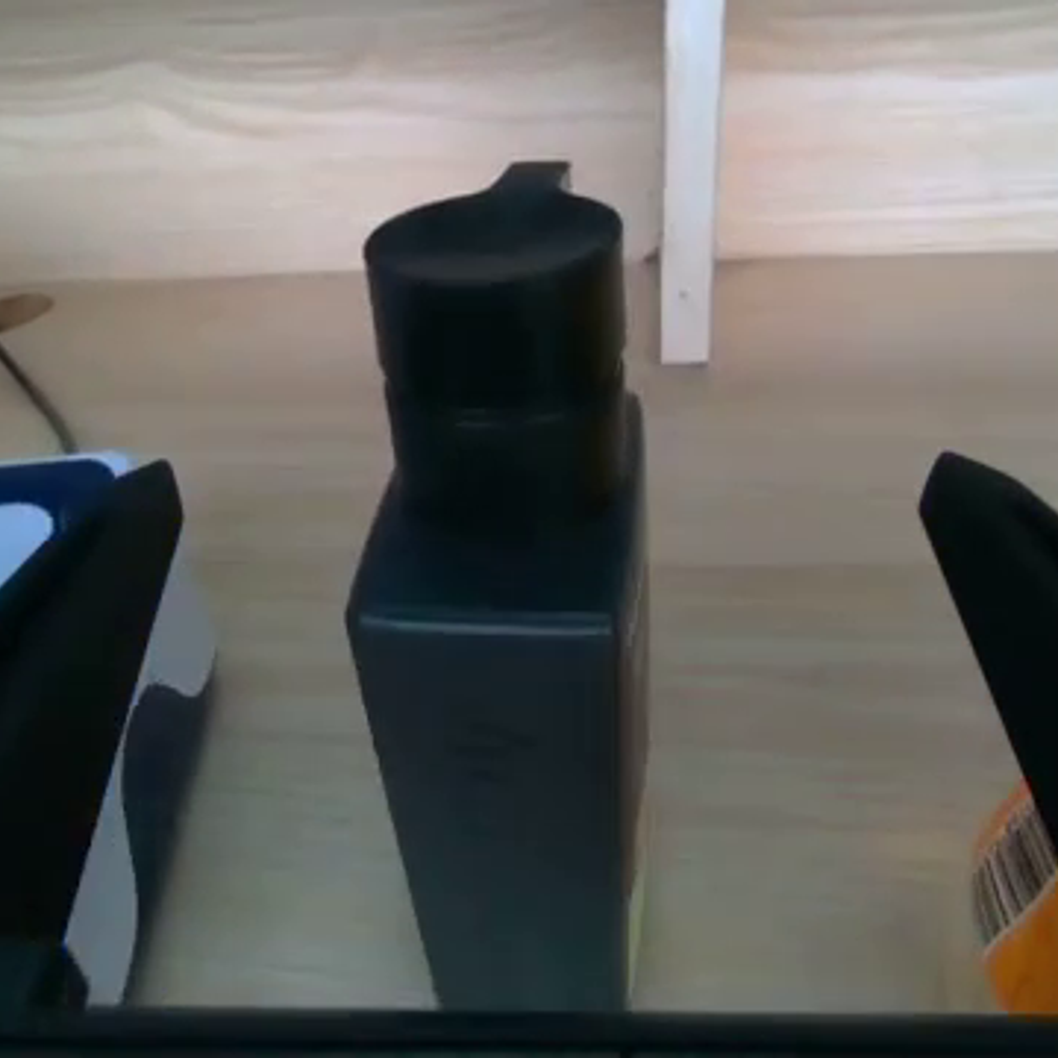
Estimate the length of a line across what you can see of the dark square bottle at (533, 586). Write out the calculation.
True size ≈ 3.4 cm
Edge pixels: (354, 586), (642, 586)
Size in pixels = 642 - 354 = 288 px
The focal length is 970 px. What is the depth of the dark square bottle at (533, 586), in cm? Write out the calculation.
Distance from the camera = focal length · true size / size in pixels = 970 · 3.4 / 288 = 11.5 cm
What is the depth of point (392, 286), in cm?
10.0
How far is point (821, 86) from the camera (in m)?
0.374
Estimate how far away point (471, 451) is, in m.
0.107
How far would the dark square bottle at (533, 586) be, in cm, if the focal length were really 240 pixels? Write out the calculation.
Distance from the camera = focal length · true size / size in pixels = 240 · 3.4 / 288 = 2.8 cm
